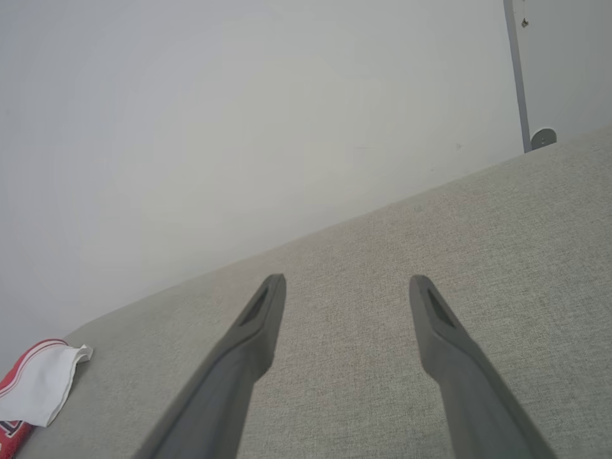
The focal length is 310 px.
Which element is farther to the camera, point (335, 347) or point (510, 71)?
point (510, 71)

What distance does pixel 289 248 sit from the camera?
429 millimetres

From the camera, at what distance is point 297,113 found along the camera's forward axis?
519mm

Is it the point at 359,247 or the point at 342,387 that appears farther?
the point at 359,247

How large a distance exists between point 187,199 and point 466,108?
0.523m

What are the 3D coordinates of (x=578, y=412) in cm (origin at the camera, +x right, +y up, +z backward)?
(13.7, -9.3, -14.1)

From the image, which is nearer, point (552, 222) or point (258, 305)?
point (258, 305)

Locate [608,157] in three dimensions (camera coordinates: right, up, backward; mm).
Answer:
(284, 68, -261)

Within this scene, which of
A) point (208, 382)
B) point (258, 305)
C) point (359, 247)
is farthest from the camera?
point (359, 247)

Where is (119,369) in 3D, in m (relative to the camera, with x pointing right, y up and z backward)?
(-0.221, -0.167, -0.399)

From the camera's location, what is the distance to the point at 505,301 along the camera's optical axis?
0.665 ft

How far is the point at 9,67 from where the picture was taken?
0.532 meters

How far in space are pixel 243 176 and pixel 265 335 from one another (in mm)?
529

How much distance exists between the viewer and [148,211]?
0.655 m

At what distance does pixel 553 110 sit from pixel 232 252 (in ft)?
2.134

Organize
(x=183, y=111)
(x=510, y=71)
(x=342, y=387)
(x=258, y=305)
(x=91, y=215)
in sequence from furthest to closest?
(x=91, y=215), (x=183, y=111), (x=510, y=71), (x=342, y=387), (x=258, y=305)

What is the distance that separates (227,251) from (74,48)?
41.5 centimetres

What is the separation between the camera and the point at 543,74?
1.464 ft

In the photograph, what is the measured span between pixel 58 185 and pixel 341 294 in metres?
0.631

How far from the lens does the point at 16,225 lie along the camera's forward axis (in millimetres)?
710

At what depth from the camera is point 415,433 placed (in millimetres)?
174

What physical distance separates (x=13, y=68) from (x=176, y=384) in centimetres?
57.5

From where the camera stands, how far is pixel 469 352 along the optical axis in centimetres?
7.2
